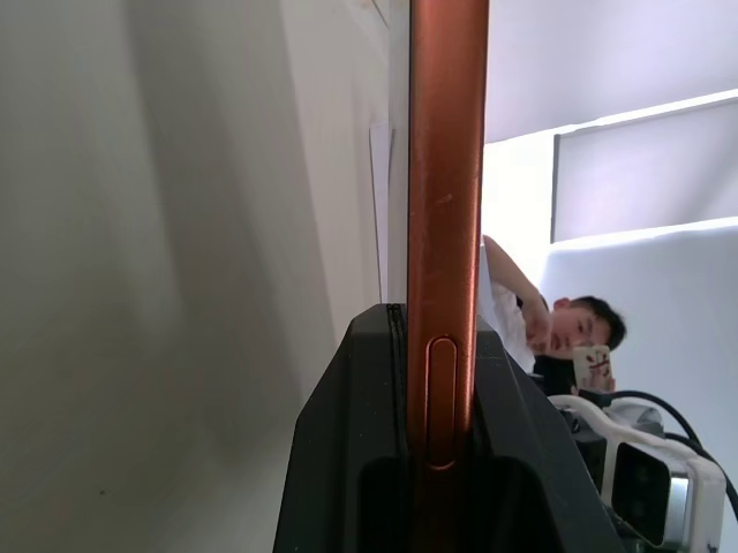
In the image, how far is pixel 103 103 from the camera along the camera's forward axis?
76mm

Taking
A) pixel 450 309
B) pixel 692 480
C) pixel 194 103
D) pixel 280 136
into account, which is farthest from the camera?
pixel 692 480

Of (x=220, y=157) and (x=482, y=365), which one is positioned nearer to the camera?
(x=482, y=365)

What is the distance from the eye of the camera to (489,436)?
60mm

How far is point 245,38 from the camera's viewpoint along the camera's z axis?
125 millimetres

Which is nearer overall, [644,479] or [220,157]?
[220,157]

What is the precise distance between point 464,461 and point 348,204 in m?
0.140

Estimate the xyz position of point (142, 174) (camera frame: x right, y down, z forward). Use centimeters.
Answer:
(-4.2, -2.0, 8.4)

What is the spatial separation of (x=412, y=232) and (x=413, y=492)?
0.116 ft

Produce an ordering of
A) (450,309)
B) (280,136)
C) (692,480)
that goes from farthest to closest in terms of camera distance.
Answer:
(692,480) > (280,136) > (450,309)

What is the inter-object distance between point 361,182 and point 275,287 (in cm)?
9.5

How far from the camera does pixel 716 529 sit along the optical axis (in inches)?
8.22

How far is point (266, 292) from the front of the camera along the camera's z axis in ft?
0.403

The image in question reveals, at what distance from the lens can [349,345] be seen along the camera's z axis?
77 millimetres

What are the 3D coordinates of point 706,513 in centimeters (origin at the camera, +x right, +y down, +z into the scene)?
(15.6, 10.8, 20.9)

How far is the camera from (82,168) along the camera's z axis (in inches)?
2.84

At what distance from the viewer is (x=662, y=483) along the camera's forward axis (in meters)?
0.217

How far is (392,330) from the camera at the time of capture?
0.262ft

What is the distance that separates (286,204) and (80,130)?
69 millimetres

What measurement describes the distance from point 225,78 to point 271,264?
0.160ft

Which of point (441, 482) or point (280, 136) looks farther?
point (280, 136)

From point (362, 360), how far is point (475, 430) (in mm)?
20

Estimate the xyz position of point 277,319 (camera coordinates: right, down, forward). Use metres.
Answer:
(-0.025, 0.011, 0.126)
